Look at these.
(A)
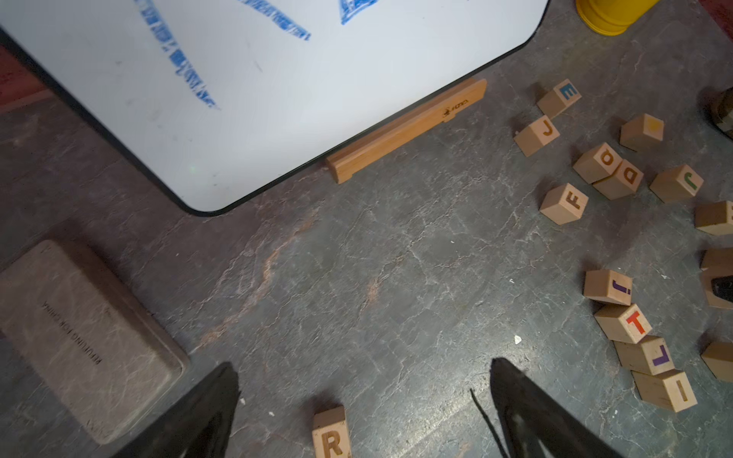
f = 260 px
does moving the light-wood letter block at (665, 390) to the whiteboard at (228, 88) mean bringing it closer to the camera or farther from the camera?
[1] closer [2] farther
[1]
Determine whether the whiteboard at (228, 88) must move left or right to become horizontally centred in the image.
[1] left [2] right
[2]
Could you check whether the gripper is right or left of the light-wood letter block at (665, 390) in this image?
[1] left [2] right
[1]
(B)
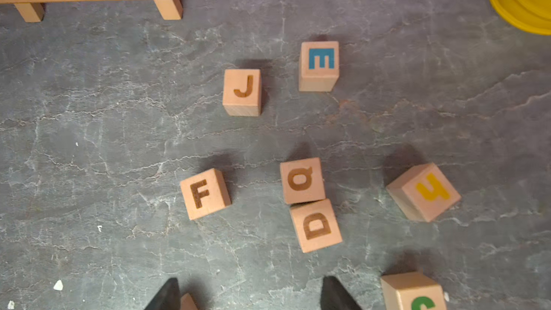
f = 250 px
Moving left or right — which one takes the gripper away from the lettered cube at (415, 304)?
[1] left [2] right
[1]
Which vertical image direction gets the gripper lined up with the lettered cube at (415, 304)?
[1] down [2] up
[1]
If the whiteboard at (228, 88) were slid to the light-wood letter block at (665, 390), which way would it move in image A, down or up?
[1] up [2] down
[2]
